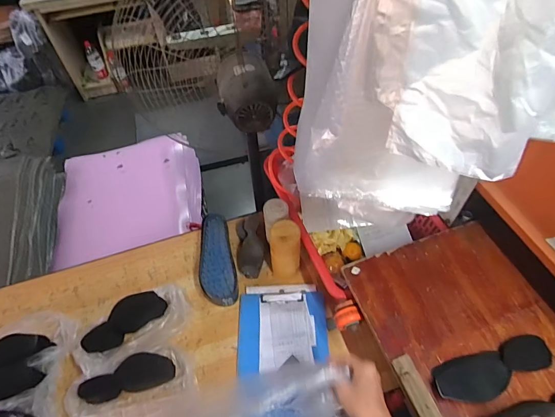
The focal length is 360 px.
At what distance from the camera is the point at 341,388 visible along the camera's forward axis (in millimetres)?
551

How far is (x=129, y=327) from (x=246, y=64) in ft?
2.428

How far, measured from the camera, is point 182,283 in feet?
3.318

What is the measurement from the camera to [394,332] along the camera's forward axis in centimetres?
70.9

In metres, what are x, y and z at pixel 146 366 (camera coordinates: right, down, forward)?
(-0.316, 0.378, 0.853)

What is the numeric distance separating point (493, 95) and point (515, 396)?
0.607 metres

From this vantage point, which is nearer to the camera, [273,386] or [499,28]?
[499,28]

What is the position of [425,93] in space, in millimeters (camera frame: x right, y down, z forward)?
(121, -94, 296)

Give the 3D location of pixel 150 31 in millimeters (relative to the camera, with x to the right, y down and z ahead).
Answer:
(-914, -1268, 2543)

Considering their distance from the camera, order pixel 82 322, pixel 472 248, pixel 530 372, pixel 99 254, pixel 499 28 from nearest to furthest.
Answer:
1. pixel 499 28
2. pixel 530 372
3. pixel 472 248
4. pixel 82 322
5. pixel 99 254

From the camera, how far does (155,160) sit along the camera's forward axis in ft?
6.195

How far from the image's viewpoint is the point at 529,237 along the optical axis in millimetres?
692

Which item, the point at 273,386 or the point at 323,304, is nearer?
the point at 273,386

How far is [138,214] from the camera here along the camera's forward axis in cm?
168.1

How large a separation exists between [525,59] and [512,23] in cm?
2.6

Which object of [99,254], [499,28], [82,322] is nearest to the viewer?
[499,28]

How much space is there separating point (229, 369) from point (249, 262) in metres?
0.278

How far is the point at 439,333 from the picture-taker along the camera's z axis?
702mm

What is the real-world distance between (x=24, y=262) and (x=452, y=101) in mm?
1665

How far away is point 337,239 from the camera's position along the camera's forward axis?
100.9 cm

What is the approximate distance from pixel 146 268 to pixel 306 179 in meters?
0.747

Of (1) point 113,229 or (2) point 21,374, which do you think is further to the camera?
(1) point 113,229

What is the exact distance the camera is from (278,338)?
903 mm
